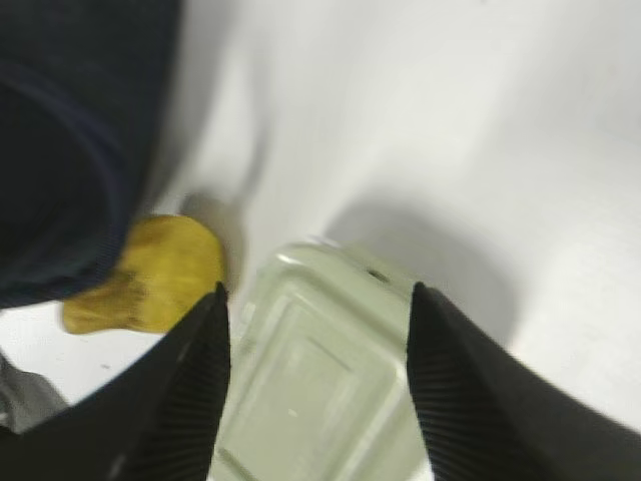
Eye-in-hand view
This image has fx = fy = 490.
Measure the straight-line distance from the surface at (232, 243) to the lunch box @ (321, 380). Report lengths in inches. Digits only.
Answer:
5.1
Distance between the surface at (527, 263) and the surface at (425, 401) please
Report lengths in inches. Digits only.
Answer:
5.3
Check: the surface at (13, 330) nearer than 40 in to camera?
Answer:
yes
Distance between the surface at (304, 47) and the surface at (13, 330) please
Report lengths in inches. Digits only.
Answer:
16.1
What's the camera depth reading for the surface at (618, 347), in inches? Digits only.
Answer:
8.0
Check whether the lunch box @ (321, 380) lies at a greater depth than the surface at (425, 401).
Answer:
yes
Could you estimate how much farther the surface at (304, 47) is from the camera than the surface at (451, 456), in inches? Digits only.
Answer:
7.4
The surface at (618, 347) and the surface at (451, 456): distance, in inches? Digits only.
Answer:
5.8
